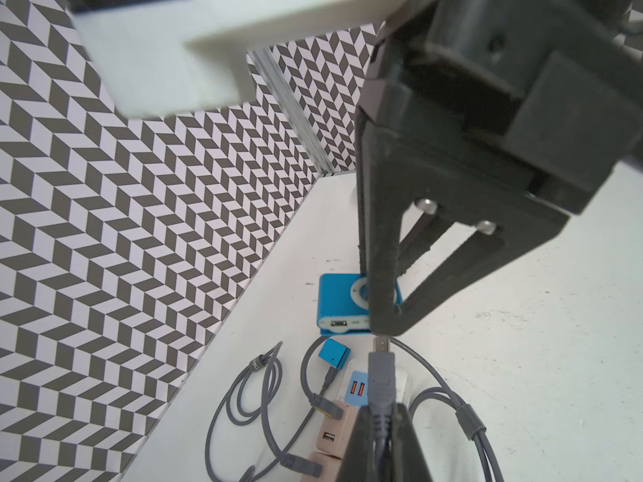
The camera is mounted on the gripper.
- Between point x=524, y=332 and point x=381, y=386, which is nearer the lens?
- Point x=381, y=386.
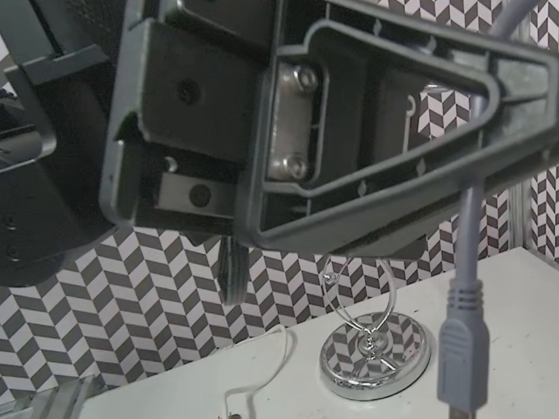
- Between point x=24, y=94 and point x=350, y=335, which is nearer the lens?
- Point x=24, y=94.
